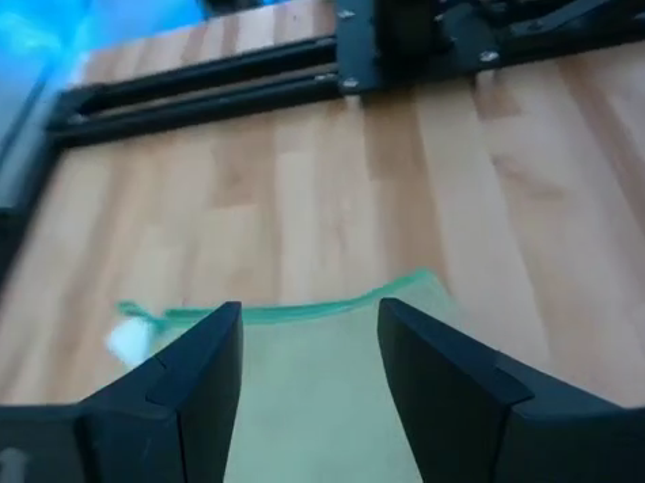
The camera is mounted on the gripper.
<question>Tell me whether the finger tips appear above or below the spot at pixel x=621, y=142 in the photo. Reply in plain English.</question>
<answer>The finger tips appear below the spot at pixel x=621, y=142 in the photo.</answer>
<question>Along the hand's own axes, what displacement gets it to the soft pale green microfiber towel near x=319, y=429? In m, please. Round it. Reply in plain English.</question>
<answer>0.02 m right, 0.13 m down and 0.10 m forward from the fingertips.</answer>
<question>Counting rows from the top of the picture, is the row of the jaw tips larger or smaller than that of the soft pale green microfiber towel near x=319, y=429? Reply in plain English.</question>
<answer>The row number is smaller for the jaw tips.</answer>
